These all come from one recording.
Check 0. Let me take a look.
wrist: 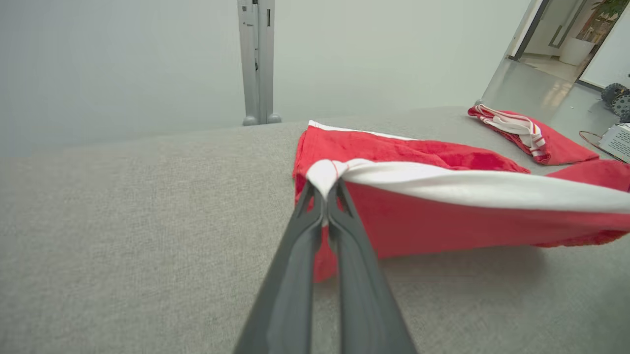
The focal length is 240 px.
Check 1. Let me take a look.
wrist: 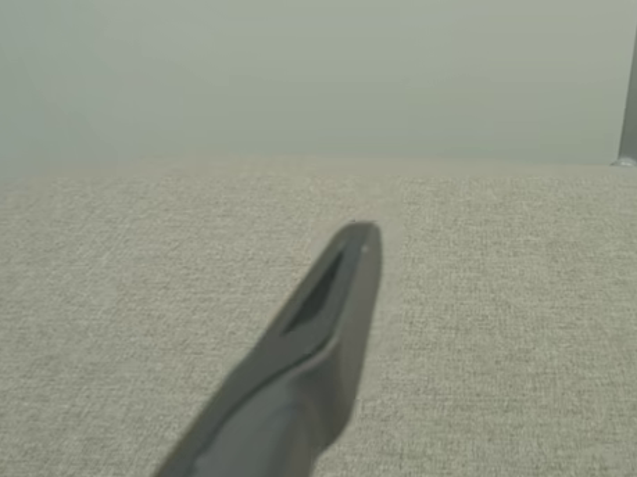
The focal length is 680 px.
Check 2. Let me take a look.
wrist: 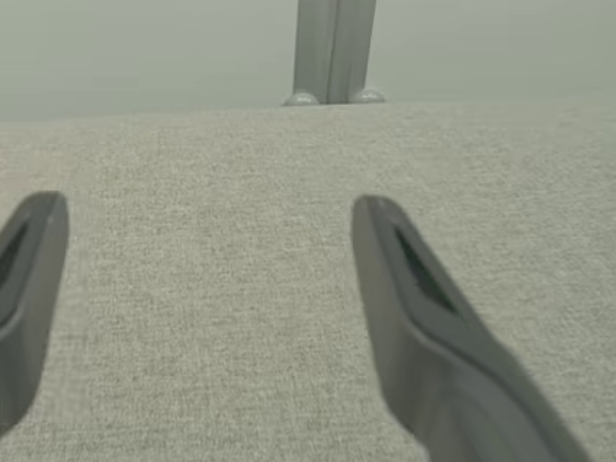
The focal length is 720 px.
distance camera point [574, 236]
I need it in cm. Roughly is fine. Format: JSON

{"result_cm": 32}

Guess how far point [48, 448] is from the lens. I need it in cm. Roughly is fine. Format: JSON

{"result_cm": 21}

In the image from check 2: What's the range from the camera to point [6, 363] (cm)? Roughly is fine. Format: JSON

{"result_cm": 8}

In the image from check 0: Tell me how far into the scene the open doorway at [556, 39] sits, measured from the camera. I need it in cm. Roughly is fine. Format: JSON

{"result_cm": 356}

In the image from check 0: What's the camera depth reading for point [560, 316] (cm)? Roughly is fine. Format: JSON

{"result_cm": 19}

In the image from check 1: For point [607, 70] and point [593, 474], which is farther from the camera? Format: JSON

{"result": "point [607, 70]"}

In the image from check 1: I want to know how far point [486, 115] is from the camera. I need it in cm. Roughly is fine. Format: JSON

{"result_cm": 74}

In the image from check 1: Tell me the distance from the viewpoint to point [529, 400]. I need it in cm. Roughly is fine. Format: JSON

{"result_cm": 26}

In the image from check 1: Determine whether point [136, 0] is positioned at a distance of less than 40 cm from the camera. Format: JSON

{"result": false}

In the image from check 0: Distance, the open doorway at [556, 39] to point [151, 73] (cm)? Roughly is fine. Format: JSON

{"result_cm": 545}

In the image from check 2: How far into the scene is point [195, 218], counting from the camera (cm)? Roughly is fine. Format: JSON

{"result_cm": 31}

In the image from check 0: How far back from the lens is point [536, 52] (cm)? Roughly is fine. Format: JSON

{"result_cm": 357}

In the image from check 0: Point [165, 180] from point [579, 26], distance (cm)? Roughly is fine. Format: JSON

{"result_cm": 576}

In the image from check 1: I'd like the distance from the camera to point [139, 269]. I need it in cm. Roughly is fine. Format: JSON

{"result_cm": 37}

